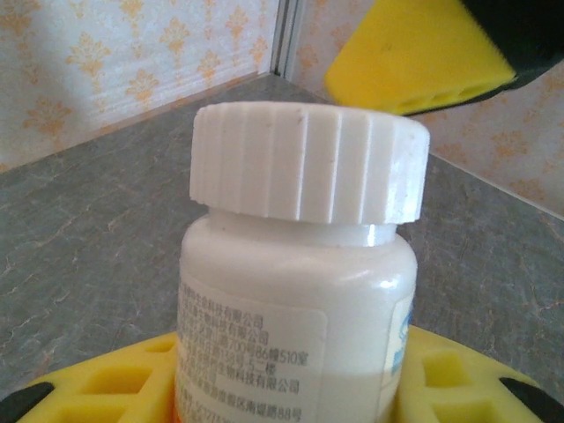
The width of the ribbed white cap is 2 centimetres.
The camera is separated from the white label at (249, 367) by 6 centimetres.
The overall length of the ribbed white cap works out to 4 centimetres.
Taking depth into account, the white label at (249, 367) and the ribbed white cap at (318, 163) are 4 centimetres apart.
